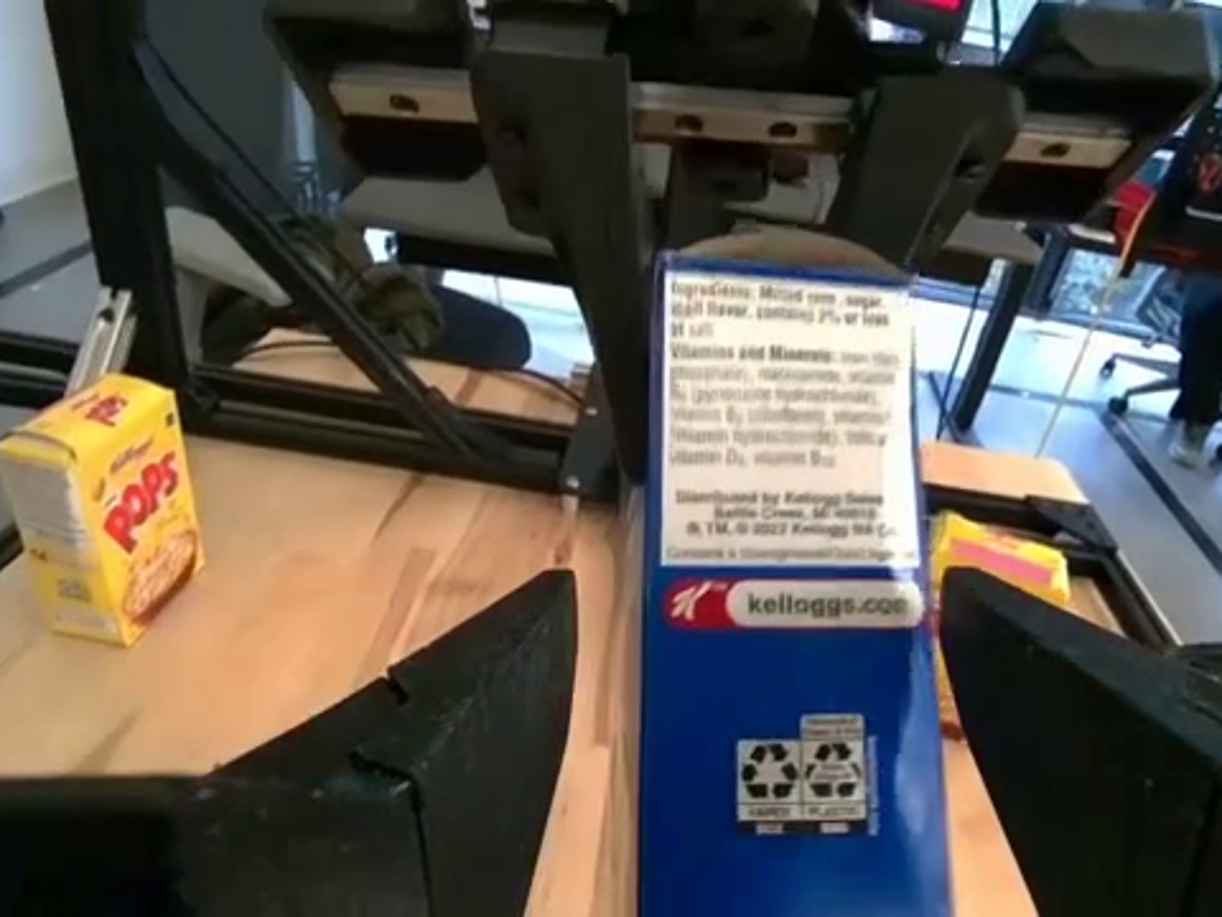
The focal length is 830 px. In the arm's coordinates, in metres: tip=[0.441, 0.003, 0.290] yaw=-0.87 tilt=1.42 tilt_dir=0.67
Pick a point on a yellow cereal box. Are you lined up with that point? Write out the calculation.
Yellow cereal box: at (95, 462)
Where the gripper would land if lowered straight down: (771, 600)
Gap right in the picture ≈ -0.266 m
Gap up in the picture ≈ 0.255 m
Picture right, in the arm's axes = (cos(yaw), sin(yaw)) = (cos(-0.87), sin(-0.87)) = (0.645, -0.764)
Picture up, in the arm's axes = (-sin(yaw), cos(yaw)) = (0.764, 0.645)
Move = gap right × picture right + gap up × picture up = -0.266 × (0.645, -0.764) + 0.255 × (0.764, 0.645) = (0.023, 0.368) m
Goal = tip + move = (0.441, 0.003) + (0.023, 0.368) = (0.464, 0.371) m
Distance to move = √(0.023² + 0.368²) = 0.369 m
Lined up (within 0.02 m)? 0.369 ≥ 0.02, so no
